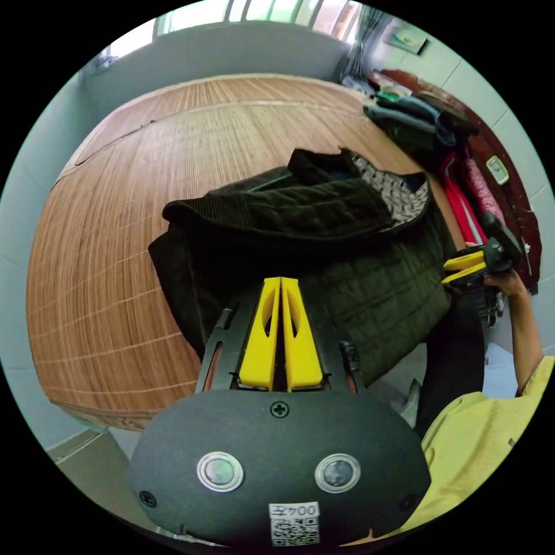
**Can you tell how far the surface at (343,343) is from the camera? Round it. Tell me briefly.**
Looks like 0.08 meters.

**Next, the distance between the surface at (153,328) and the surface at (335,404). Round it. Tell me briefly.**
Looks like 0.25 meters.

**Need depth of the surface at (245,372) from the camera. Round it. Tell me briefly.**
The surface at (245,372) sits about 0.06 meters away.

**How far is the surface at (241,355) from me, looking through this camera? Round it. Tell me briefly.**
Roughly 0.07 meters.

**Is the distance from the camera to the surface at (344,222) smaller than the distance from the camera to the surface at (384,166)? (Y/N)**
Y

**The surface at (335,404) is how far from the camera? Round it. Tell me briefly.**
Depth: 0.05 meters.

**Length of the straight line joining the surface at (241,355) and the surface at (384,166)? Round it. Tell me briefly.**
Estimated: 0.61 meters.

